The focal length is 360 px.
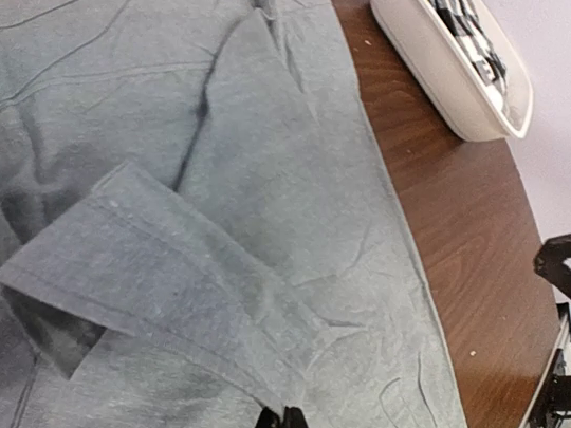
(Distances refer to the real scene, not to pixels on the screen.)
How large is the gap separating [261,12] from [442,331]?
292 mm

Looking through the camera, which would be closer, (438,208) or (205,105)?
(205,105)

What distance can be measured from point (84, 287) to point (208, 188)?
0.299 feet

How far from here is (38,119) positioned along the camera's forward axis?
15.6 centimetres

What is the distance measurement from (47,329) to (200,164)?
0.116 meters

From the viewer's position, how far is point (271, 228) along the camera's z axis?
0.212m

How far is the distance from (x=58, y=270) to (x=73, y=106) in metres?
0.101

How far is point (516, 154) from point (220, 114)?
2.031ft

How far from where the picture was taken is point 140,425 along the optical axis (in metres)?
0.136

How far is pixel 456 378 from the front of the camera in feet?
0.962

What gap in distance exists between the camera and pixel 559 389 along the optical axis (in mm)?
407

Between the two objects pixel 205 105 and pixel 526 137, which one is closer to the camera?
pixel 205 105

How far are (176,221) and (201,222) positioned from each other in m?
0.015

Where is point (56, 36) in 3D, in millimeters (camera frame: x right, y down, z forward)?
(-138, -112, 169)

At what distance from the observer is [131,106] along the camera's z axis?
189 mm

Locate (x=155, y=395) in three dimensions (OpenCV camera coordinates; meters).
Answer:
(-0.062, 0.086, 0.146)

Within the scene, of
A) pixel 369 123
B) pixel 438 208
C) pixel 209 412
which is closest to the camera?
pixel 209 412

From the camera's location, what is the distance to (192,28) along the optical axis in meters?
0.220

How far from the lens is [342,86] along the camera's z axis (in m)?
0.283

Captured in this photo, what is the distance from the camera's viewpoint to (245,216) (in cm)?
20.6

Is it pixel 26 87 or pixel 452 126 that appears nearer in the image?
pixel 26 87

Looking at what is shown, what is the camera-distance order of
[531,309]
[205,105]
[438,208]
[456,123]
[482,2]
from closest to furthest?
[205,105]
[438,208]
[456,123]
[531,309]
[482,2]

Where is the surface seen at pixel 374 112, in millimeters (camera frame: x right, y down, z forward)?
(86, -98, 327)
